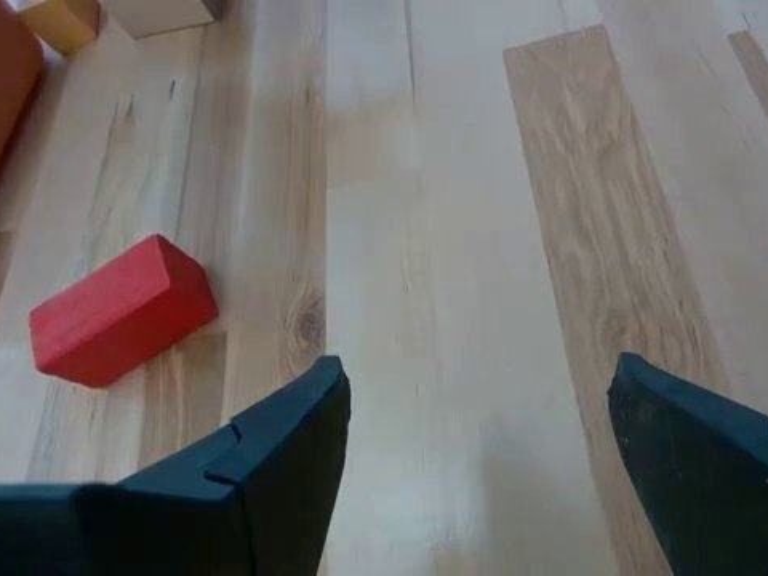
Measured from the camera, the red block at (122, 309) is 19.5 centimetres away.
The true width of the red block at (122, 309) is 4.1 centimetres.
